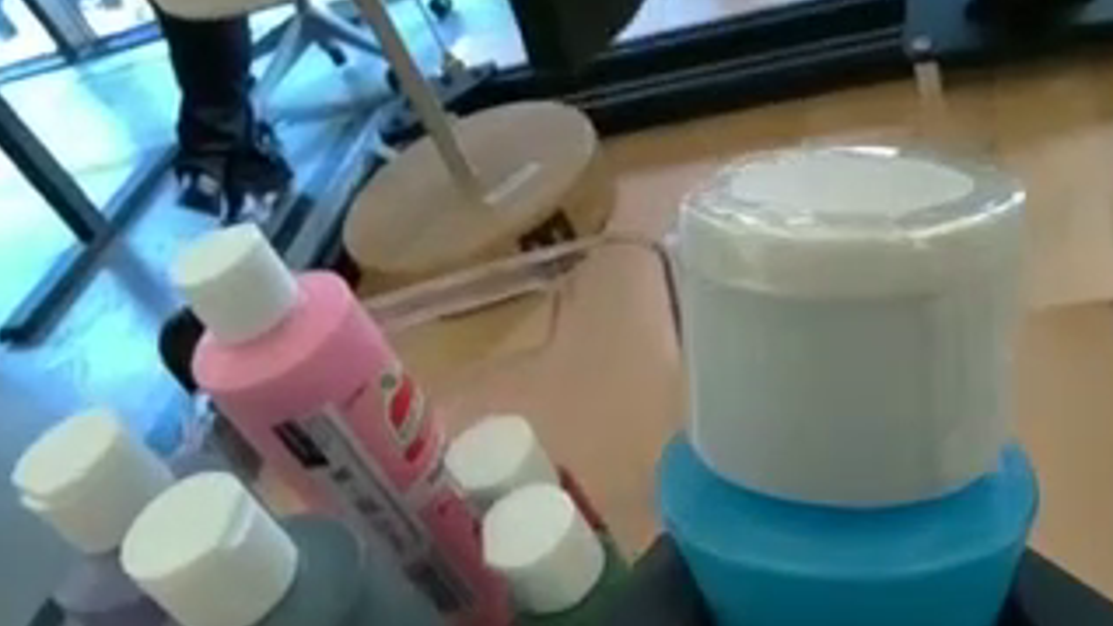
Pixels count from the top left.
Which way should I slide the picture under the crop box to centre the white cap at <208, 554>, left or right?

right

Would shoving the white cap at <208, 554> leftward bring it closer to the middle of the picture?

no

